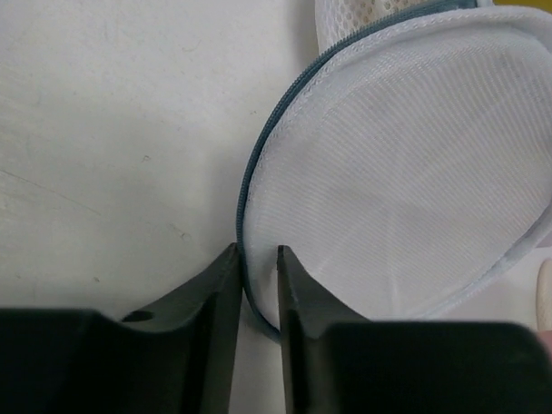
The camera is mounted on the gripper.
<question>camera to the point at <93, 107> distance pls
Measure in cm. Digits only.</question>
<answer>12.8</answer>
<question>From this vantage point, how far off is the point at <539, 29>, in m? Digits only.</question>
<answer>0.113</answer>
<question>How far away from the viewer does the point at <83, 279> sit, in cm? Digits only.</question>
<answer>11.8</answer>
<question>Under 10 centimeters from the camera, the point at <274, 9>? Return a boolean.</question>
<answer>false</answer>
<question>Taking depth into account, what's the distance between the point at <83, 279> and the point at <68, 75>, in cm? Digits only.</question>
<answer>7.1</answer>
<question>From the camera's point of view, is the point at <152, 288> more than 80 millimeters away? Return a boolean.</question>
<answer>true</answer>
